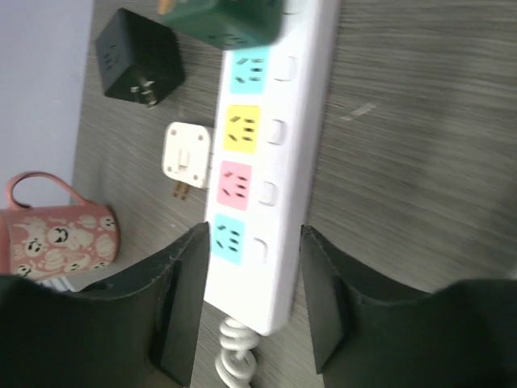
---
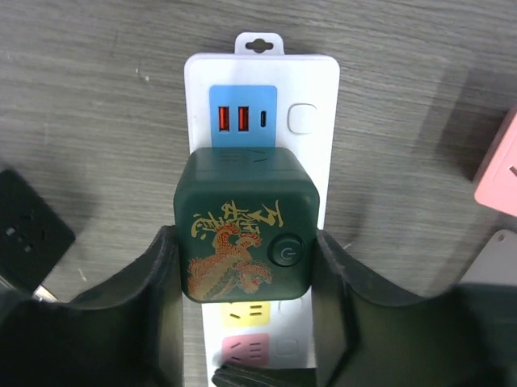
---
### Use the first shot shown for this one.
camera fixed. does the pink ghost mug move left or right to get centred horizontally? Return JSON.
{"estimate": "right"}

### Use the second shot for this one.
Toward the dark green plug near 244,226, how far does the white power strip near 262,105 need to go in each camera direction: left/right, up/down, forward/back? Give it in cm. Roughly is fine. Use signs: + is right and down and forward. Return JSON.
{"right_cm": -1, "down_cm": 6, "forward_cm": -4}

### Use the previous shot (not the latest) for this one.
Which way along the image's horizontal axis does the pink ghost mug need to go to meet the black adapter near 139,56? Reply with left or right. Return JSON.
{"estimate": "right"}

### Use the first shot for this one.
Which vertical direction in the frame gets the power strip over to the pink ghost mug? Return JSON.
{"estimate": "down"}

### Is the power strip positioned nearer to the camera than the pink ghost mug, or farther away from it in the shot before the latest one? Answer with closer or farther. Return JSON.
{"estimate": "closer"}

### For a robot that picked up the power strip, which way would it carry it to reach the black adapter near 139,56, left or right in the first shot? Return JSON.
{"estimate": "left"}

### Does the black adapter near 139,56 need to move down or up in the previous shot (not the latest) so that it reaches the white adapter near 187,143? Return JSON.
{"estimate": "down"}

